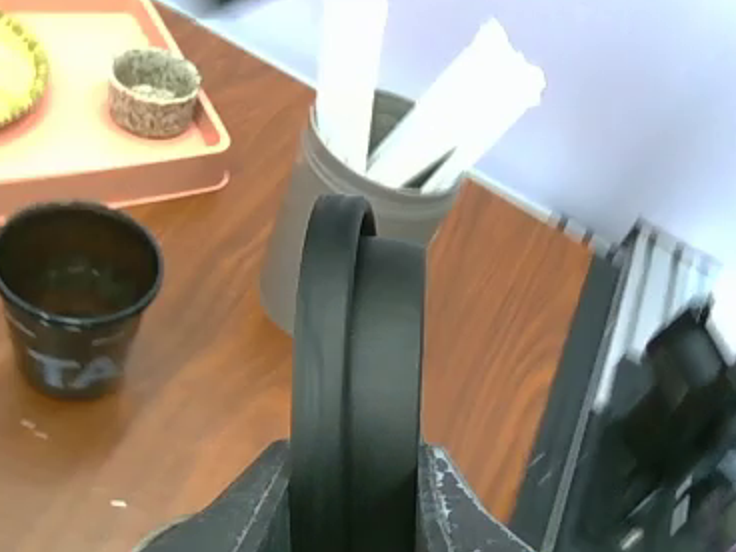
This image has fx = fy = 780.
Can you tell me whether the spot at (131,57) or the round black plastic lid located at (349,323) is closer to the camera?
the round black plastic lid located at (349,323)
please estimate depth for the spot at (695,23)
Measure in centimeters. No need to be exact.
approximately 68 centimeters
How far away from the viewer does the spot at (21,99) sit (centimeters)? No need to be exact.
approximately 60 centimeters
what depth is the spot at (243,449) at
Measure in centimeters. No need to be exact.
approximately 49 centimeters
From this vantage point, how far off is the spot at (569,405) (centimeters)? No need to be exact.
approximately 62 centimeters
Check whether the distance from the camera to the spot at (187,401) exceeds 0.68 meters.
no
